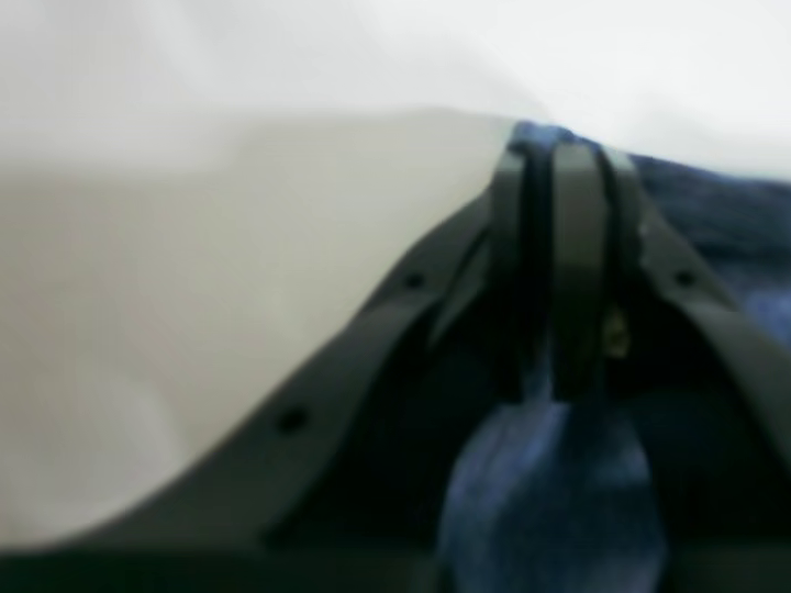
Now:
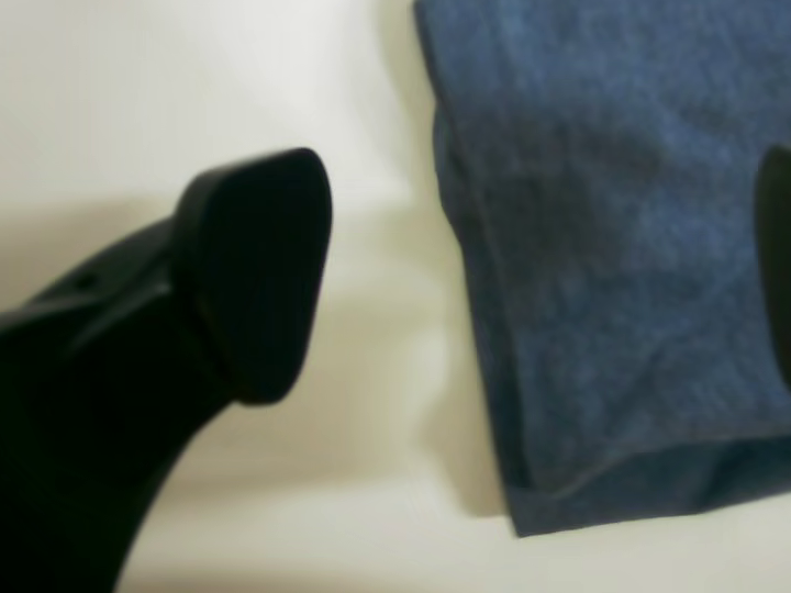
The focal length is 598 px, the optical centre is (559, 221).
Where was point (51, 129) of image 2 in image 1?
out of view
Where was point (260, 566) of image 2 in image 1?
out of view
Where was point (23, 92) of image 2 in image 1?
out of view
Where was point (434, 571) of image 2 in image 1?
out of view
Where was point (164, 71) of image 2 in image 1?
out of view
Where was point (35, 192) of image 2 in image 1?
out of view
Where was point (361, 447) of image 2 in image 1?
out of view
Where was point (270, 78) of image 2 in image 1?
out of view
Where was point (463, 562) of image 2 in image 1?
out of view
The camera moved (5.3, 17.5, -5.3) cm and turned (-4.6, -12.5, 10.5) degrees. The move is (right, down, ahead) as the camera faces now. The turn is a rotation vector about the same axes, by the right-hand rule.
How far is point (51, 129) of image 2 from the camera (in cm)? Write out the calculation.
In image 1: out of view, so can't triangulate
Depth by eye ~ 23.2 cm
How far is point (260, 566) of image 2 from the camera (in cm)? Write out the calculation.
In image 1: out of view, so can't triangulate
Depth by eye ~ 23.0 cm
